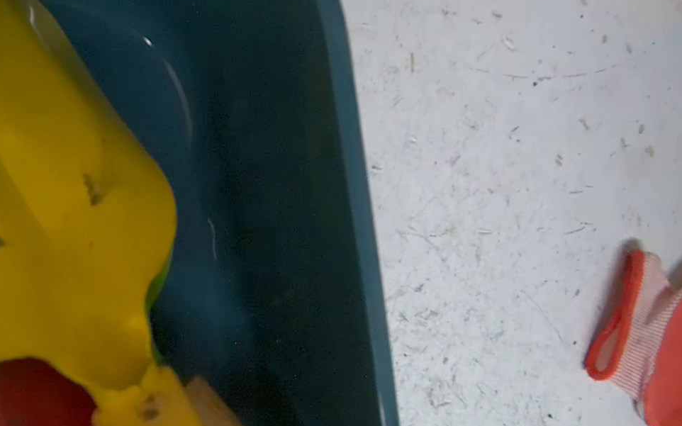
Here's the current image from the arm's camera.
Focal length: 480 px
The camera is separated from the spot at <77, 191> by 0.085 m.
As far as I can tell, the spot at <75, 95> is 0.093 m from the camera.
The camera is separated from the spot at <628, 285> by 0.283 m.
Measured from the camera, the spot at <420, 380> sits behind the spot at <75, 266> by 0.129 m.
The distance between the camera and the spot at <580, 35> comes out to 0.260 m.
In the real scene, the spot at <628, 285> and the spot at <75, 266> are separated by 0.284 m, point to point.
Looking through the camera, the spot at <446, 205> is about 0.215 m away.
